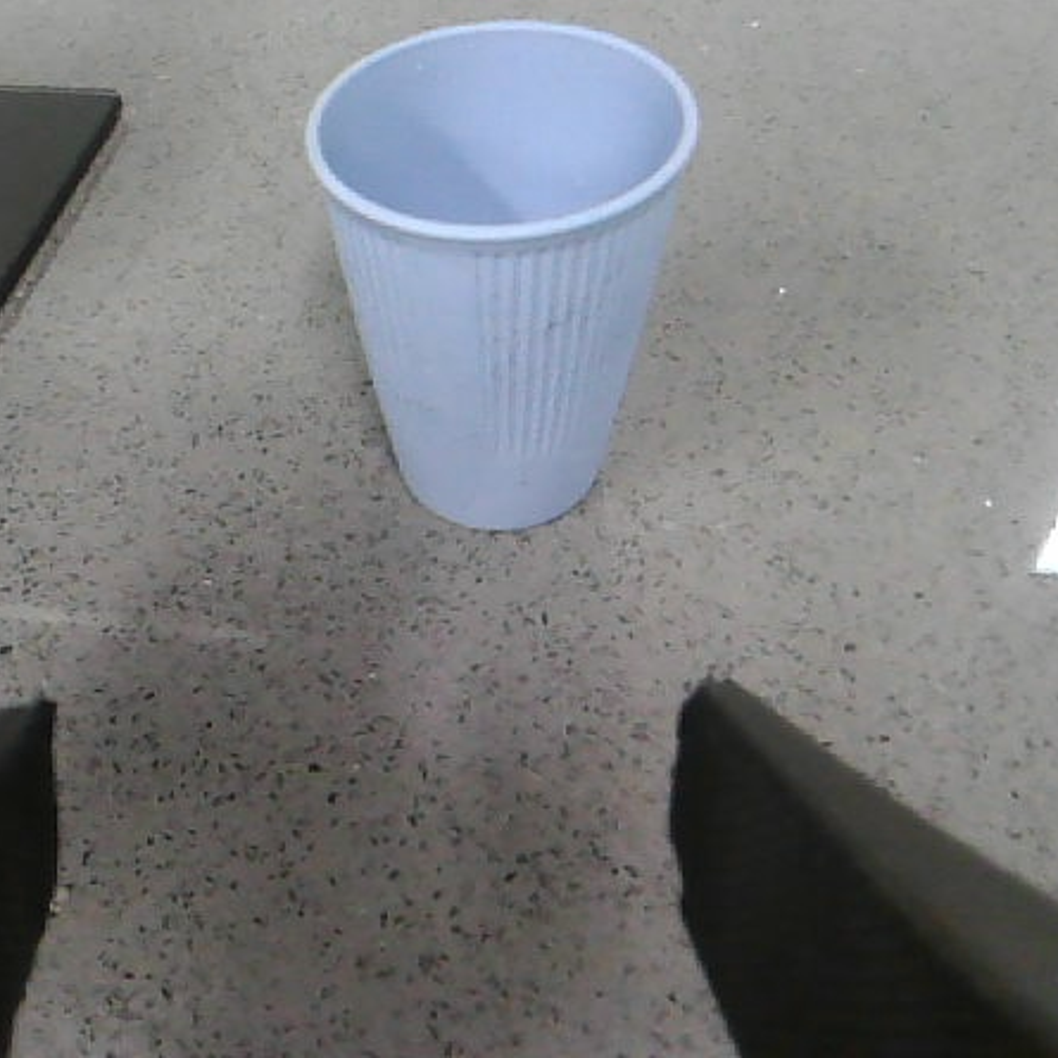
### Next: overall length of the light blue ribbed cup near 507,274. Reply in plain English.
The object referred to as the light blue ribbed cup near 507,274 is roughly 11.6 centimeters long.

